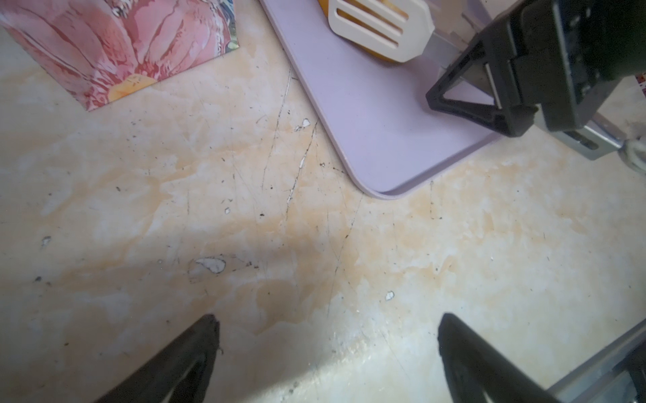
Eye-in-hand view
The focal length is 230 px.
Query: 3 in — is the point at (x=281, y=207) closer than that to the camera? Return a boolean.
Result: False
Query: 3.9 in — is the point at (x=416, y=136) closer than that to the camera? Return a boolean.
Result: False
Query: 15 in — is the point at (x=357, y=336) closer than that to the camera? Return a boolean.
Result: True
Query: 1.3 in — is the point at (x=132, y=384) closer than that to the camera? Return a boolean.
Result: False
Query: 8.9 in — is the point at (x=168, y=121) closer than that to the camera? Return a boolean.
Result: True
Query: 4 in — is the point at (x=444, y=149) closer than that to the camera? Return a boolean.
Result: False
